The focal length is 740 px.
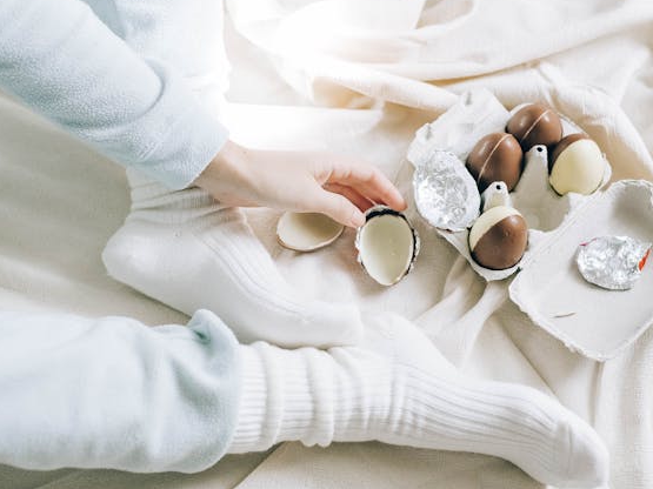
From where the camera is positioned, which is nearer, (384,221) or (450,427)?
(450,427)

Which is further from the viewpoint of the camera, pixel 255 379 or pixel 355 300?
pixel 355 300

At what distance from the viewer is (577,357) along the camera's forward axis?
64cm

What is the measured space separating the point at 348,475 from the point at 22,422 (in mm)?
258

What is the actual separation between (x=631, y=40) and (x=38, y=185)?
623 mm

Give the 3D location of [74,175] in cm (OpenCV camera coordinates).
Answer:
(-24, -6, 71)

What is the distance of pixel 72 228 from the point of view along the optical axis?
692 millimetres

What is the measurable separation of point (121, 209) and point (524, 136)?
38 cm

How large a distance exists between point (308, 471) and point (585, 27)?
523 mm

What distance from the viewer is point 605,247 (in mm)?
667

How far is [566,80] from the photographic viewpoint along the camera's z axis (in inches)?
29.3

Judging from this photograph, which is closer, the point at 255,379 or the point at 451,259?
the point at 255,379

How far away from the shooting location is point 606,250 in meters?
0.67

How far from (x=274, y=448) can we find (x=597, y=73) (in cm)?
50

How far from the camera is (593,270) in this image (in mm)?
661

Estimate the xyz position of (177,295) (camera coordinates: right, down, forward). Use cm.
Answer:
(-13, 4, 64)

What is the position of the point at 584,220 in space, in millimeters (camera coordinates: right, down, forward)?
(240, -22, 677)

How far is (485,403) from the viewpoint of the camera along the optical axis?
59cm

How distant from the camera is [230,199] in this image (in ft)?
2.10

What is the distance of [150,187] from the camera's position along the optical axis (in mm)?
650

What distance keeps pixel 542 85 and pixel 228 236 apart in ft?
1.15
